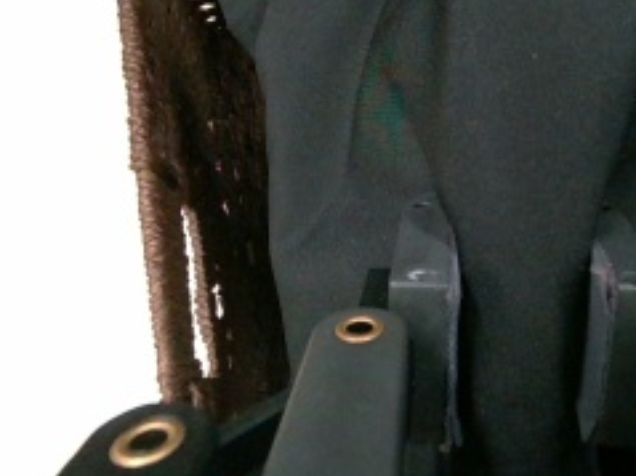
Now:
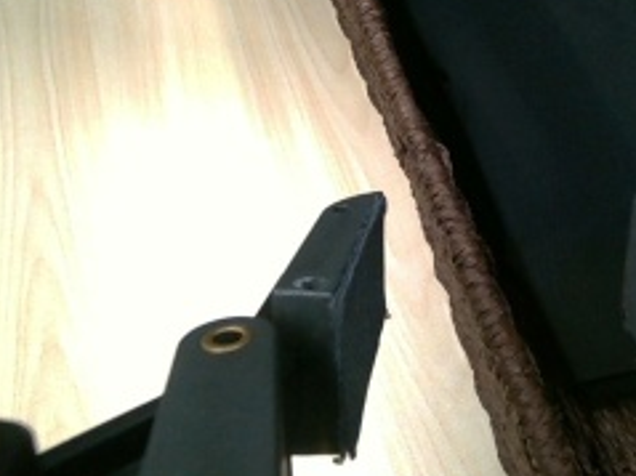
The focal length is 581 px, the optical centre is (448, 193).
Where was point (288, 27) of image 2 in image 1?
hidden
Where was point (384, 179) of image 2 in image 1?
hidden
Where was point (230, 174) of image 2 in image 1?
[80, 281]
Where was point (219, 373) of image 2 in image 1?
on the gripper
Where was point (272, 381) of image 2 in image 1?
on the gripper
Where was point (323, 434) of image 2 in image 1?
on the gripper
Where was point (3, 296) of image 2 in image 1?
out of view
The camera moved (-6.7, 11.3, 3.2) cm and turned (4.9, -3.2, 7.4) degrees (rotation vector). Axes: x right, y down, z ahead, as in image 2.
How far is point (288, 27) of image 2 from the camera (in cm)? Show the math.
In image 1: hidden, so can't triangulate
Depth ≈ 33.6 cm
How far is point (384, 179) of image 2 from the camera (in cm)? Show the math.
In image 1: hidden, so can't triangulate
Depth ≈ 29.4 cm
